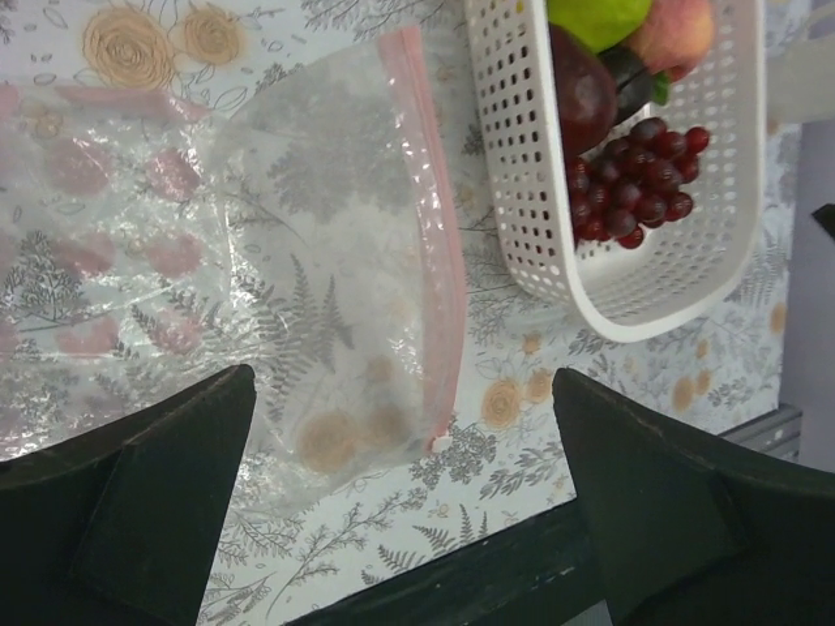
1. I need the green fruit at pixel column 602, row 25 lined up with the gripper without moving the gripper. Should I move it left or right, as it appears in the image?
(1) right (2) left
(2)
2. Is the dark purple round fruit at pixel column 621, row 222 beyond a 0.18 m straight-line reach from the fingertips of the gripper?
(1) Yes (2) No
(1)
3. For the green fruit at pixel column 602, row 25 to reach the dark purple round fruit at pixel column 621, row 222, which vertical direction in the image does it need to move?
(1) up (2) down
(2)
